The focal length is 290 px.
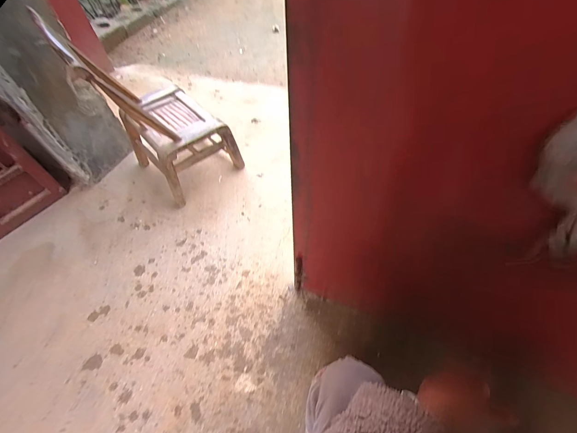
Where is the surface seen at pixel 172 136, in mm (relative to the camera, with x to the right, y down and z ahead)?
(-414, -283, 1022)

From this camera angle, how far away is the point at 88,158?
126.7 centimetres

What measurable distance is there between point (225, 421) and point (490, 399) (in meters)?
0.713

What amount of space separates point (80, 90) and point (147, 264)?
2.437 ft

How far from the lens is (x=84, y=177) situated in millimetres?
1277

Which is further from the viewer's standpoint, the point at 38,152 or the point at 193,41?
the point at 193,41

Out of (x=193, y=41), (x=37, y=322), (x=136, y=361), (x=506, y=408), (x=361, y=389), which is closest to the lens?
(x=361, y=389)

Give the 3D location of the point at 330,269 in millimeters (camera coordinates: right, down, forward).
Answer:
(135, 174, 949)

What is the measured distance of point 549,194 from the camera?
310 mm

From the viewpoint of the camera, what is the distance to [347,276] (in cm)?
94.7

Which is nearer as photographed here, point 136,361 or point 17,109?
point 136,361

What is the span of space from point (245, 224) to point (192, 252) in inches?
8.99

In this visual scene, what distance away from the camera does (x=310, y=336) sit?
88.2 cm

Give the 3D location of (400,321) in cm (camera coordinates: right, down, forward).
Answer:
(34.3, 32.3, 89.0)

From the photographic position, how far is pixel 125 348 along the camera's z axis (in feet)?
2.914

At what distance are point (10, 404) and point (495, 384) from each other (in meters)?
1.435

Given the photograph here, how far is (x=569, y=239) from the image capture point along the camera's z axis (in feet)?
1.219

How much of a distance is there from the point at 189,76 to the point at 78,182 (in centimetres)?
106.5

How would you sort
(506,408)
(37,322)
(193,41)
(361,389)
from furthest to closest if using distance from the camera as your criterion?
1. (193,41)
2. (37,322)
3. (506,408)
4. (361,389)

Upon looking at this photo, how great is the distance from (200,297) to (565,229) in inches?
36.15

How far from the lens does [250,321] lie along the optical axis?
3.013 ft

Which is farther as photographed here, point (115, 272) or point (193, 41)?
point (193, 41)

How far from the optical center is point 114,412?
78.8 centimetres
